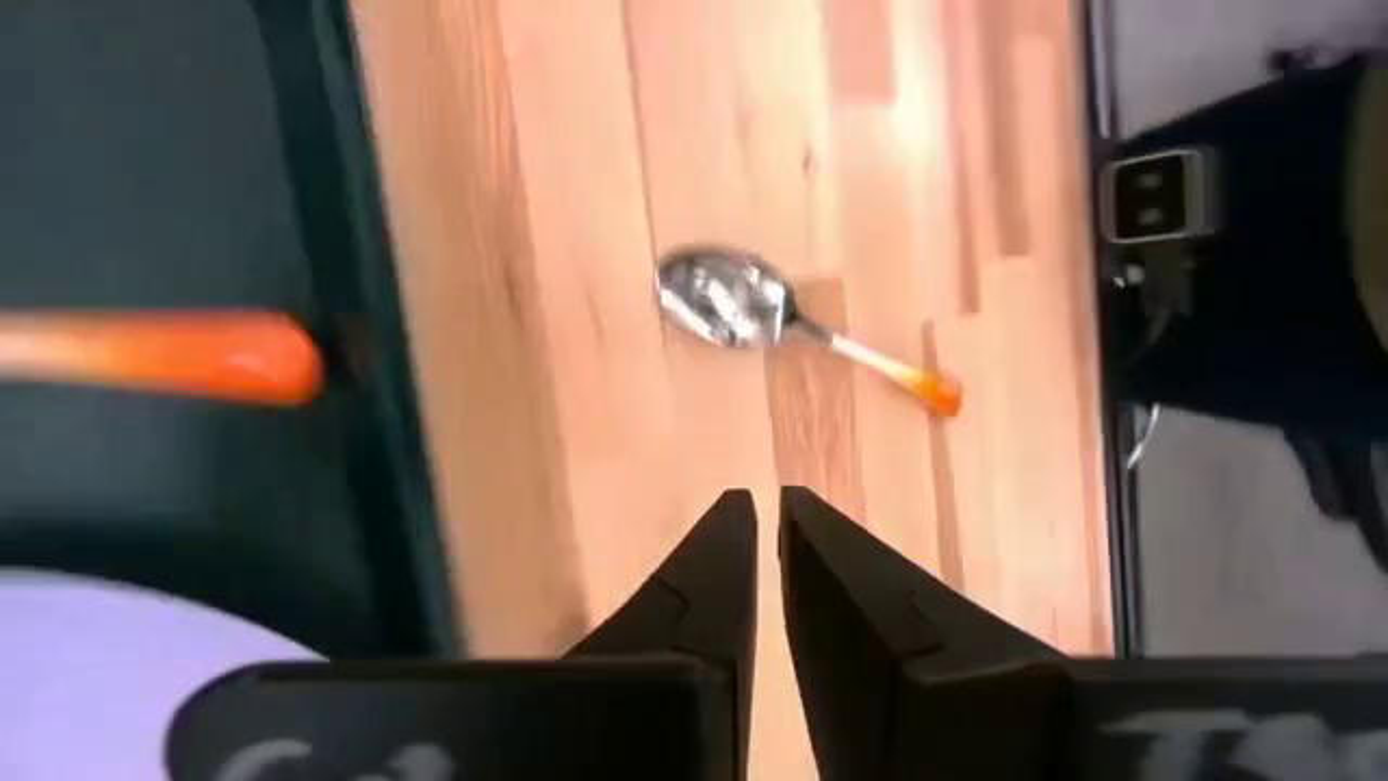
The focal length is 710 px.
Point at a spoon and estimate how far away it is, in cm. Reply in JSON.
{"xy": [725, 291], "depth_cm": 27.3}
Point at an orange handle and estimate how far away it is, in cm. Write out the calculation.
Location: (233, 356)
Opposite edges: (161, 313), (161, 391)
Apparent span = 391 - 313 = 78 px
True span ≈ 2.1 cm
Distance from the camera = focal length · true span / apparent span = 710 · 2.1 / 78 = 19.1 cm
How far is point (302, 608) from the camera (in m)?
0.211
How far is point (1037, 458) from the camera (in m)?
0.386
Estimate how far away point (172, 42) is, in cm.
18.7
